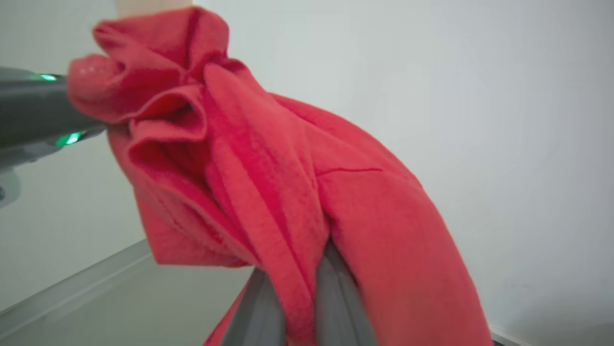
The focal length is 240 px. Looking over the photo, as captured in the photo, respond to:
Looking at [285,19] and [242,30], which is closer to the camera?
[285,19]

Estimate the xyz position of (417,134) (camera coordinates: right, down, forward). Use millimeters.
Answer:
(231, -116, 480)

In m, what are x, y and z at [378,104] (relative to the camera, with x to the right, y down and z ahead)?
(0.160, -0.186, 0.508)

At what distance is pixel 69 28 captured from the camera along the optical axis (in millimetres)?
557

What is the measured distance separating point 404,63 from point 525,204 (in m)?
0.342

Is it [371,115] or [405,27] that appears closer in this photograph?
[405,27]

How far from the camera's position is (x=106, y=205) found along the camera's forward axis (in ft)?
2.200

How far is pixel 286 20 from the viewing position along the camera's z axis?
0.569 metres

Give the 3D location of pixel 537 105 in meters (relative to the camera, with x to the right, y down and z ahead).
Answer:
(0.362, -0.132, 0.346)

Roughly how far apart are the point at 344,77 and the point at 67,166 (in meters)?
0.718

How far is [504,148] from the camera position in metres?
0.396

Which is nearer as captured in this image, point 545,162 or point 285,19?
point 545,162

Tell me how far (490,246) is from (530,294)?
0.421 ft

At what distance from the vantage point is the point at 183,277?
32.48 inches

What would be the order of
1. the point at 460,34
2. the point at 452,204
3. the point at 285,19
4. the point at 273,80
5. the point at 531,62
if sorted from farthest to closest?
the point at 273,80 → the point at 285,19 → the point at 452,204 → the point at 460,34 → the point at 531,62

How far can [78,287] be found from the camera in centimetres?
66.2

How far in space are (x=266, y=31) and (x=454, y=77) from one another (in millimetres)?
479

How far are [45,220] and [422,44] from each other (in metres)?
0.945

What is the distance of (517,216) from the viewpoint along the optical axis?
421 millimetres

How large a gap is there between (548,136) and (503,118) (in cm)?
7.0

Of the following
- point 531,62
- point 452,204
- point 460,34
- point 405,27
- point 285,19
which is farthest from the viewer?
point 285,19

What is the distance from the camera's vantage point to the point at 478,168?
0.433 metres

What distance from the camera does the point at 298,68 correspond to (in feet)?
1.979
